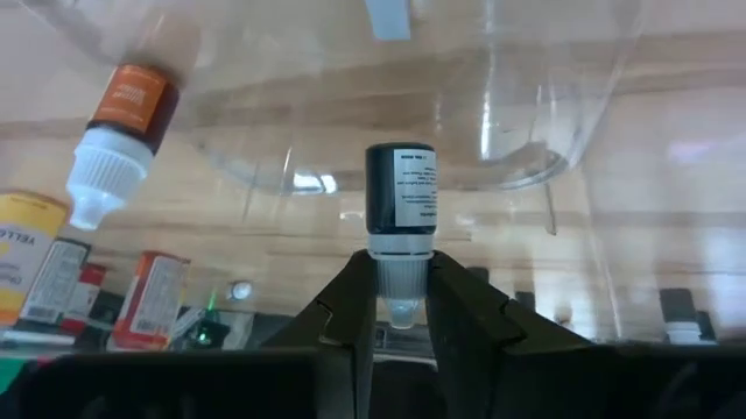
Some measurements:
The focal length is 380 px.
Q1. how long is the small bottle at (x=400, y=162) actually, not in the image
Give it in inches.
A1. 1.9 inches

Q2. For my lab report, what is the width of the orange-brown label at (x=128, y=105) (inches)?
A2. 0.6 inches

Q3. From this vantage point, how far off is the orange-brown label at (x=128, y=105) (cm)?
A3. 10.4 centimeters

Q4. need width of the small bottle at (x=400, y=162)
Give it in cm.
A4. 1.6 centimeters

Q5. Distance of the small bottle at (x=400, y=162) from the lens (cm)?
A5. 9.5 centimeters

